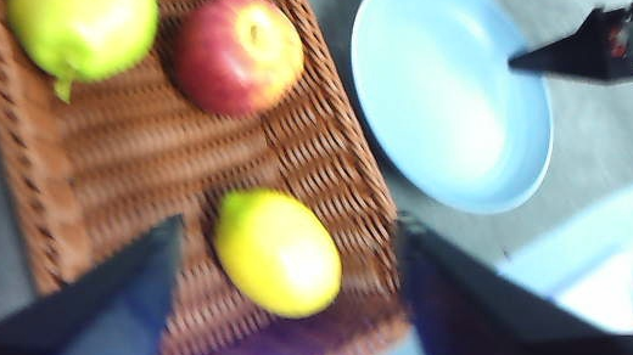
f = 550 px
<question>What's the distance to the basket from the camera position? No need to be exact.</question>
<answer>Roughly 31 centimetres.</answer>
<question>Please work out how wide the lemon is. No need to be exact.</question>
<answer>Roughly 8 centimetres.</answer>
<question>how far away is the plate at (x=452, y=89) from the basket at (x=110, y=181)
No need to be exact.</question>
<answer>Roughly 32 centimetres.</answer>
